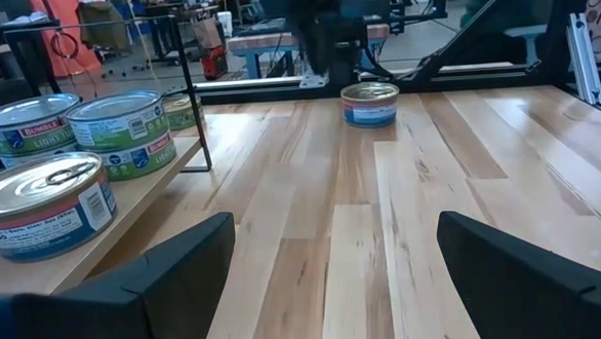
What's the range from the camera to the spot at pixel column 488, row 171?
Close to 0.338 m.

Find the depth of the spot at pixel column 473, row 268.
The camera is 0.087 m from the spot at pixel column 473, row 268.

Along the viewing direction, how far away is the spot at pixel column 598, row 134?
Depth: 0.379 m.

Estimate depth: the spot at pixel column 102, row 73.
About 4.087 m.

